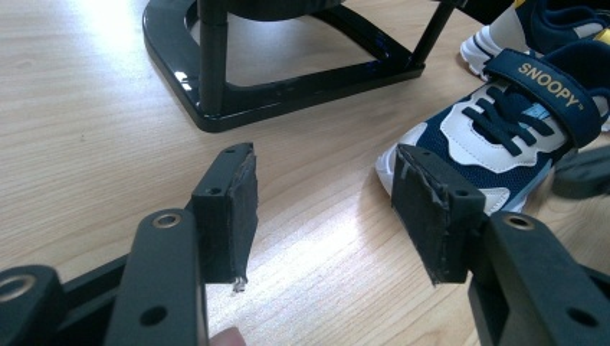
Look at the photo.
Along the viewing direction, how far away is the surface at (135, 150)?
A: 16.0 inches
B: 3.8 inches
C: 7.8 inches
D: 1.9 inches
C

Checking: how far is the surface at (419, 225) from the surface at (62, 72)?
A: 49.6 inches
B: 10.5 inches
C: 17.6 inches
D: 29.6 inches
B

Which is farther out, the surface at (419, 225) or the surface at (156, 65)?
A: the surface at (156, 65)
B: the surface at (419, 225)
A

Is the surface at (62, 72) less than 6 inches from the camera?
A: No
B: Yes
A

